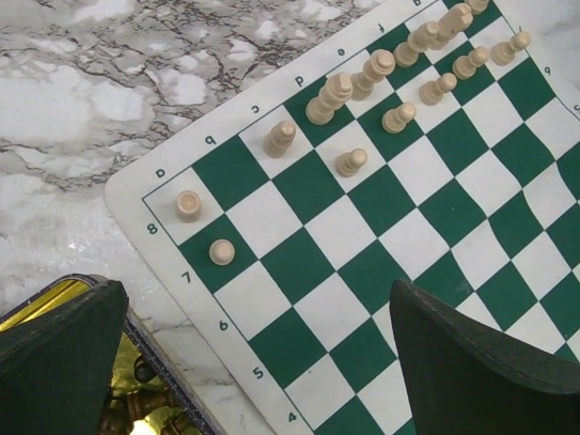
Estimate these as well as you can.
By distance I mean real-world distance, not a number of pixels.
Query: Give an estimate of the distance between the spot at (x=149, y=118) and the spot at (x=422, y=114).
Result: Approximately 188 mm.
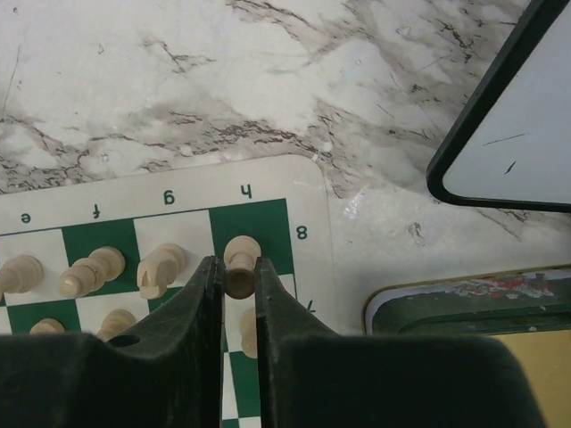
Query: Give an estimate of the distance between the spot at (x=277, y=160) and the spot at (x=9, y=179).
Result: Approximately 132 mm.
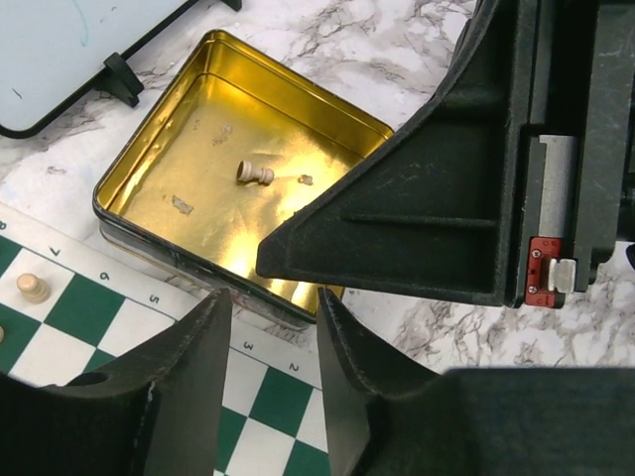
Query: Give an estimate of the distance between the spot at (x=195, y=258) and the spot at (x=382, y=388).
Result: Approximately 207 mm.
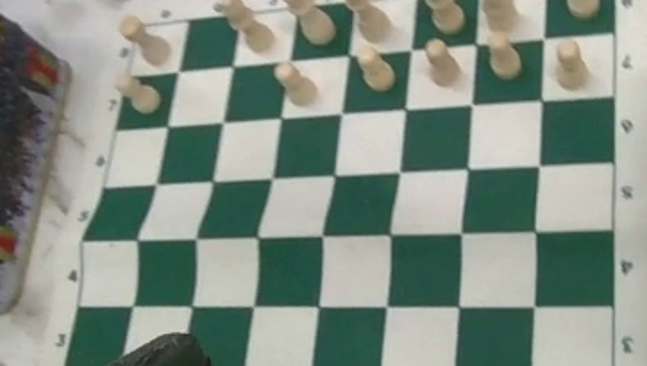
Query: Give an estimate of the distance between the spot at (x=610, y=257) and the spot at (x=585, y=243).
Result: Approximately 14 mm.
